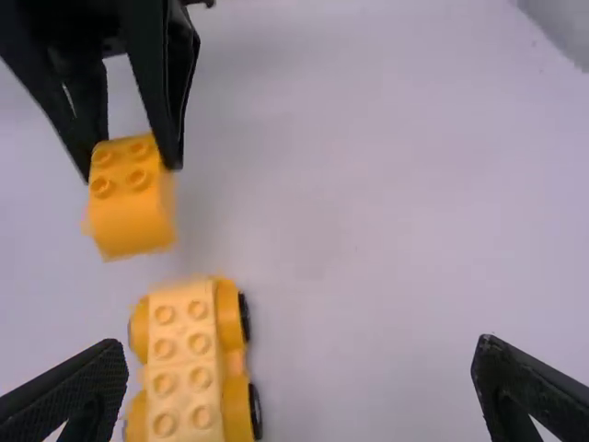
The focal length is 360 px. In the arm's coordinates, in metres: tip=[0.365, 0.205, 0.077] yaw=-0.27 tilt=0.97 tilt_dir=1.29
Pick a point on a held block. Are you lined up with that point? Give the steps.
Held block: pixel (136, 197)
Spot straight below the gripper: (297, 395)
Error right in the picture ≈ -0.067 m
Error up in the picture ≈ 0.069 m
Picture right, in the arm's axes = (cos(yaw), sin(yaw)) = (cos(-0.27), sin(-0.27)) = (0.964, -0.267)
Picture up, in the arm's axes = (-sin(yaw), cos(yaw)) = (0.267, 0.964)
Move = error right × picture right + error up × picture up = -0.067 × (0.964, -0.267) + 0.069 × (0.267, 0.964) = (-0.046, 0.084) m
Target = tip + move = (0.365, 0.205) + (-0.046, 0.084) = (0.319, 0.289) m
Distance to move = √((-0.046)² + 0.084²) = 0.096 m
Lined up (within 0.02 m)? 0.096 ≥ 0.02, so no
